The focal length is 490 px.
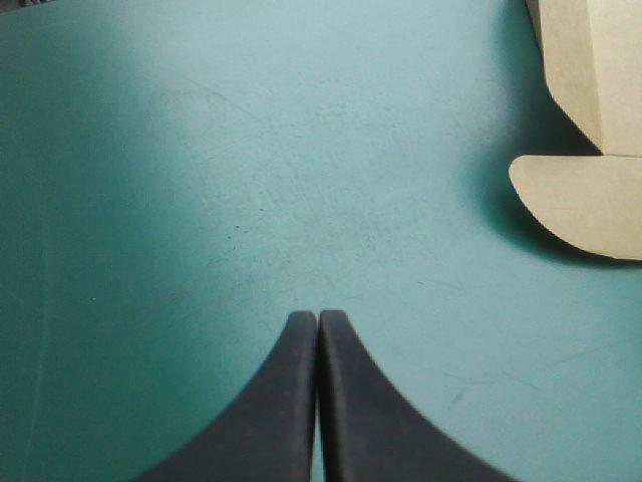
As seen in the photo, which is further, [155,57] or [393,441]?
[155,57]

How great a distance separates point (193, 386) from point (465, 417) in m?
0.21

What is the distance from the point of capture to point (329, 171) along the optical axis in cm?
50.0

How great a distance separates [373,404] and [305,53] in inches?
22.03

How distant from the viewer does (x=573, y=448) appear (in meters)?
0.36

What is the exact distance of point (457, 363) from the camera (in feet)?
1.31

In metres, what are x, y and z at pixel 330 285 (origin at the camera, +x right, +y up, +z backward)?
(0.012, -0.061, -0.435)

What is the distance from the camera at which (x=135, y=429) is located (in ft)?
1.24

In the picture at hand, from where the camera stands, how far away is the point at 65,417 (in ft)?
1.25

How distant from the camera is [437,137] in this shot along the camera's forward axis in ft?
1.71

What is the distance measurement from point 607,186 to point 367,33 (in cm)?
32.1

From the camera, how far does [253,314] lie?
0.42 m

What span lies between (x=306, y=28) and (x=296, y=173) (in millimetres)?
219

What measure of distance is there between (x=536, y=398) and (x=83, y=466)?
0.34 m

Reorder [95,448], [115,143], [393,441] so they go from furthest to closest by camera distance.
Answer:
[115,143] → [95,448] → [393,441]

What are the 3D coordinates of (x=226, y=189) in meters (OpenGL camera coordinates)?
(-0.090, 0.026, -0.491)

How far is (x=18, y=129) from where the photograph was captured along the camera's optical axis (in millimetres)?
535

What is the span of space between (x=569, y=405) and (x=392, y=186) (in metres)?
0.23

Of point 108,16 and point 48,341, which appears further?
point 108,16

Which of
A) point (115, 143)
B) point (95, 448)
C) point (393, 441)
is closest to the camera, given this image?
point (393, 441)

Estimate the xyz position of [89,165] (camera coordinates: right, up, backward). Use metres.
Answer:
(-0.231, 0.052, -0.509)

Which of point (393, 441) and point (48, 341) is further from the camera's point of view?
point (48, 341)

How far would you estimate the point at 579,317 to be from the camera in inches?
16.39
